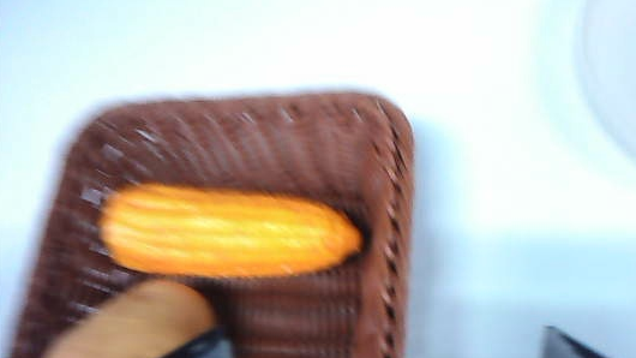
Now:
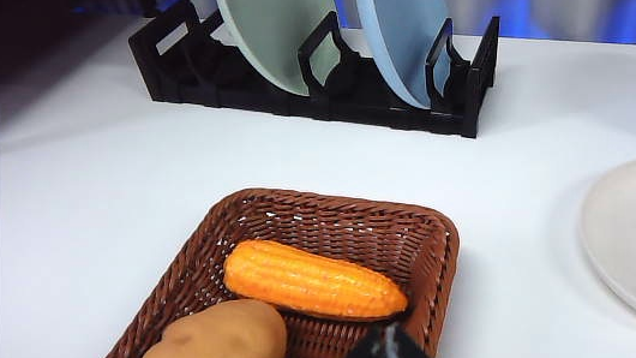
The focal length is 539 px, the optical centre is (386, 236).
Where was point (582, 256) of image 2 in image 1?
[583, 101]
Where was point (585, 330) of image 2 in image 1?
[595, 214]
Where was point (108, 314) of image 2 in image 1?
[3, 302]
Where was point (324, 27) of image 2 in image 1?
out of view
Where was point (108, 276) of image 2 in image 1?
out of view
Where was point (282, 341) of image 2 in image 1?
[205, 333]
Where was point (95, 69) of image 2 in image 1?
out of view
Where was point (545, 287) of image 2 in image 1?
[538, 159]
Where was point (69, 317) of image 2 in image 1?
out of view
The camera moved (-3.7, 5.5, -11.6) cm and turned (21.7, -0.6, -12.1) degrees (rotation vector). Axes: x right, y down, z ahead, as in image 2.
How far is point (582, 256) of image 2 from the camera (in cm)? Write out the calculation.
Same point in image 1: (583, 101)
Lens distortion: small
Without the rotation = (583, 101) rotated by (-21.7, 0.6, 12.1) degrees = (590, 351)
Parallax in y = 351 - 256 = 95 px
Pixels from centre = 351 - 236 = 115 px
Depth = (focal length · move down - pixels from centre · move ahead) / parallax = (539 · 5.5 - 115 · (-11.6)) / 95 = (2964.5 - (-1334)) / 95 = 4298.5 / 95 = 45.2 cm
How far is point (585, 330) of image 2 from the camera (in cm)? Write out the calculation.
Same point in image 1: (595, 214)
Lens distortion: small
Without the rotation = (595, 214) rotated by (-21.7, 0.6, 12.1) degrees = (595, 475)
Parallax in y = 475 - 330 = 145 px
Pixels from centre = 475 - 236 = 239 px
Depth = (focal length · move down - pixels from centre · move ahead) / parallax = (539 · 5.5 - 239 · (-11.6)) / 145 = (2964.5 - (-2772.4)) / 145 = 5736.9 / 145 = 39.6 cm
